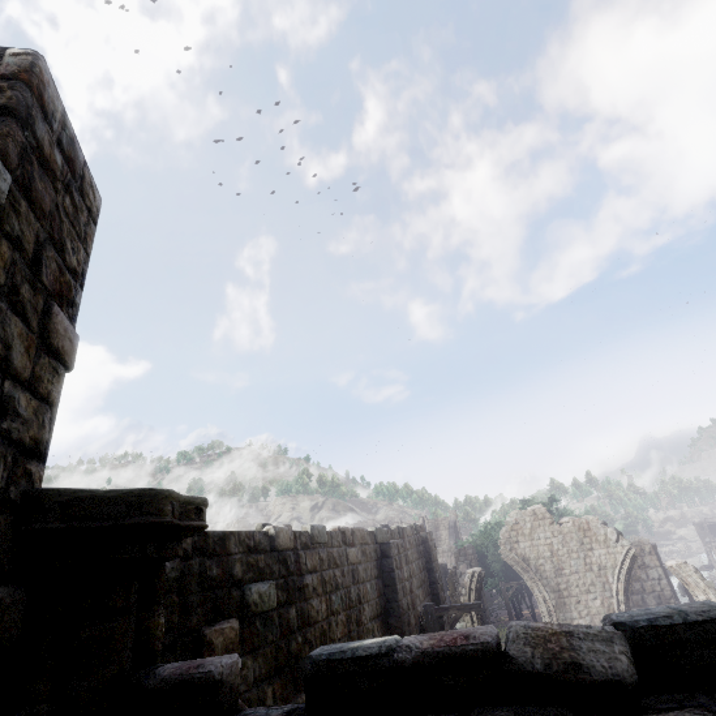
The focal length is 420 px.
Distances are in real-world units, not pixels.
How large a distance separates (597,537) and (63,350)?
2193 centimetres

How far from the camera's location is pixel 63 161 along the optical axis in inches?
114

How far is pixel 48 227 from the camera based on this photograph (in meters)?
2.70

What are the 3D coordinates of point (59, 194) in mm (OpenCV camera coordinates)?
(-2108, -1153, 2838)

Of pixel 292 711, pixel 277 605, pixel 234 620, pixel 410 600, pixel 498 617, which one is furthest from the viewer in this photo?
pixel 498 617

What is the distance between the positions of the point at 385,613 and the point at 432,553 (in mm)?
6114

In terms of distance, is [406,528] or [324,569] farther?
[406,528]

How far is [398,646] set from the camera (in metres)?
2.41

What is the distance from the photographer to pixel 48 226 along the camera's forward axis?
2.70 metres

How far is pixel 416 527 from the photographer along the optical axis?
16877 mm

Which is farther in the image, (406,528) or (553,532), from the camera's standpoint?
(553,532)

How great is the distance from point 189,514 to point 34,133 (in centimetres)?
289

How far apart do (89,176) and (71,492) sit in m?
2.51

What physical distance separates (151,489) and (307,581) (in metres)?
6.14

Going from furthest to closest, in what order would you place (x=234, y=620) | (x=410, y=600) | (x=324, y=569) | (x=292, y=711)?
1. (x=410, y=600)
2. (x=324, y=569)
3. (x=234, y=620)
4. (x=292, y=711)

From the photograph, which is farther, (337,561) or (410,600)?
(410,600)

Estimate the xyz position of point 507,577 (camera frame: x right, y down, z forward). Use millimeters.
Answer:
(13292, 19372, 38577)

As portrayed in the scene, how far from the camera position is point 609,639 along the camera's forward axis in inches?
82.9

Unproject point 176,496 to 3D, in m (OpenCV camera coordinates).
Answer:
(-1.36, 1.03, 3.17)

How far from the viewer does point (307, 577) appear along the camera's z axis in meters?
8.14

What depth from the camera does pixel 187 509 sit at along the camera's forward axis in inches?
133

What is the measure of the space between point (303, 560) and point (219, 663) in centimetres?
583

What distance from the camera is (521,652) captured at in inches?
85.9
